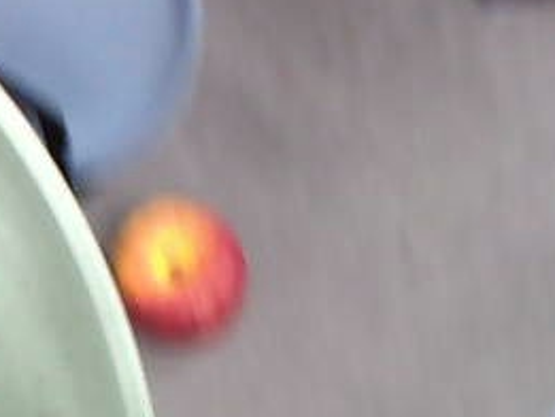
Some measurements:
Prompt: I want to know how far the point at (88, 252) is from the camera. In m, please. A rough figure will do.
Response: I'd estimate 0.13 metres.

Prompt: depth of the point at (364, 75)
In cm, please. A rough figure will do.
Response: Depth: 65 centimetres.

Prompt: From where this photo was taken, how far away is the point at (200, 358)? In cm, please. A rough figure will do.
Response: The point at (200, 358) sits about 53 centimetres away.

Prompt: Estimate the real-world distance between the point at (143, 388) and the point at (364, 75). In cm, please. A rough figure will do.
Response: My estimate is 54 centimetres.

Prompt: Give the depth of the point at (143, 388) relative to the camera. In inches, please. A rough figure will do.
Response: Its depth is about 5 inches.

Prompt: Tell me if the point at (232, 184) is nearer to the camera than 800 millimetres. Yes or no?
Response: Yes.

